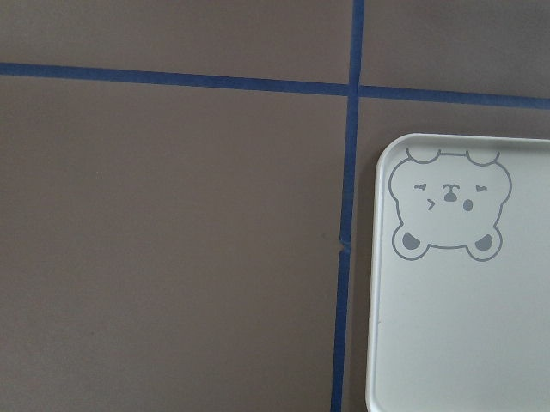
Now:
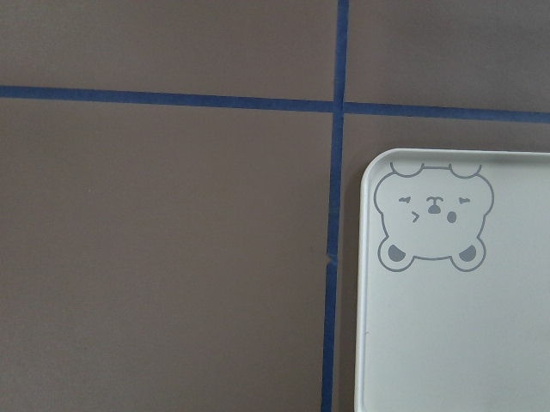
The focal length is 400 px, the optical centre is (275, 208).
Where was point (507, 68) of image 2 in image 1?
[527, 52]
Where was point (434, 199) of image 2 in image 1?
[450, 186]
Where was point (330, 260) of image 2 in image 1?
[343, 247]
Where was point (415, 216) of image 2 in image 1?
[431, 204]
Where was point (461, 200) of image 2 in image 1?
[477, 188]
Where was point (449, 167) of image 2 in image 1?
[466, 154]
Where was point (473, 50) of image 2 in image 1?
[492, 33]
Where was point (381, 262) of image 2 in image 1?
[396, 250]
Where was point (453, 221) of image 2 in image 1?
[469, 209]
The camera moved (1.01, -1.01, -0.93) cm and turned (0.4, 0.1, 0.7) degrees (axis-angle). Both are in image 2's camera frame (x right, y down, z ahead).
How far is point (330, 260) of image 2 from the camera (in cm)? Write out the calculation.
In image 1: (343, 247)
Lens distortion: small
Without the rotation = (343, 247) rotated by (-0.4, -0.1, -0.7) degrees = (343, 249)
Shift in x = 343 - 330 = 13 px
Pixels from centre = 343 - 275 = 68 px
Depth = (focal length * move right - pixels from centre * move ahead) / shift = (400 * 1.01 - 68 * (-0.93)) / 13 = (404 - (-63.24)) / 13 = 467.24 / 13 = 35.9 cm
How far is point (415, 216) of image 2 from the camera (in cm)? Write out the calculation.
In image 1: (431, 204)
Lens distortion: small
Without the rotation = (431, 204) rotated by (-0.4, -0.1, -0.7) degrees = (430, 205)
Shift in x = 430 - 415 = 15 px
Pixels from centre = 430 - 275 = 155 px
Depth = (focal length * move right - pixels from centre * move ahead) / shift = (400 * 1.01 - 155 * (-0.93)) / 15 = (404 - (-144.15)) / 15 = 548.15 / 15 = 36.5 cm
